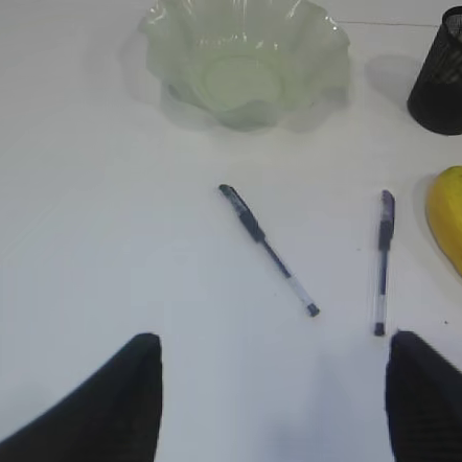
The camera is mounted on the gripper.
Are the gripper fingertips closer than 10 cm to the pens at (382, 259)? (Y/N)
N
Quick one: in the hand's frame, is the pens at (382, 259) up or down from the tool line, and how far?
11.5 cm down
